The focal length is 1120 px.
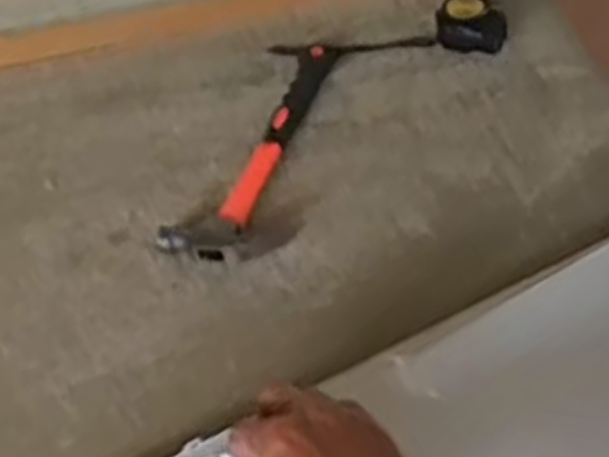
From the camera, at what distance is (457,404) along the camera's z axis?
707mm

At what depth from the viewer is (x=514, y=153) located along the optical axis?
0.902 meters

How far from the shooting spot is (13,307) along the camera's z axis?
2.811 feet

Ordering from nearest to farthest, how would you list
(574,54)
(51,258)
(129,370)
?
(129,370)
(51,258)
(574,54)

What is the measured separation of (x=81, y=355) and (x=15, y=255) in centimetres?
12.4

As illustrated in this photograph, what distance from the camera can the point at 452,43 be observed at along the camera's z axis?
0.976 meters

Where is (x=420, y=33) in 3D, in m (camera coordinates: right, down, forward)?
(0.108, -0.183, 1.031)

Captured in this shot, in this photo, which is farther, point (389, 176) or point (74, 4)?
point (74, 4)

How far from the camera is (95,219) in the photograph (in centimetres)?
91.0

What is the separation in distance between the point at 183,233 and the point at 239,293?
0.062 meters

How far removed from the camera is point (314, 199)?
898mm

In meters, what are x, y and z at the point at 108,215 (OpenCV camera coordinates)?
(-0.155, -0.011, 0.911)

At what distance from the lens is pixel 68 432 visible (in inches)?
30.32

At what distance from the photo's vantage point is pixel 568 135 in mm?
911

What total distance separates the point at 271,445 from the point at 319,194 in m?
0.334

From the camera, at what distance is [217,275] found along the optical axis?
2.799ft

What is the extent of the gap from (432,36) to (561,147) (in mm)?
187

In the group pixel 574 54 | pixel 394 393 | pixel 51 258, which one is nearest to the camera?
pixel 394 393

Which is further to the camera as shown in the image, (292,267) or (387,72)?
(387,72)

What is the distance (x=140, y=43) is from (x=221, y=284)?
31.5cm

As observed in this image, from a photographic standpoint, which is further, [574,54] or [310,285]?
[574,54]

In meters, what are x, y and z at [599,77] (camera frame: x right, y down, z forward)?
(0.254, -0.129, 0.938)

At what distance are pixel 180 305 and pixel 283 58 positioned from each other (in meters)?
0.285
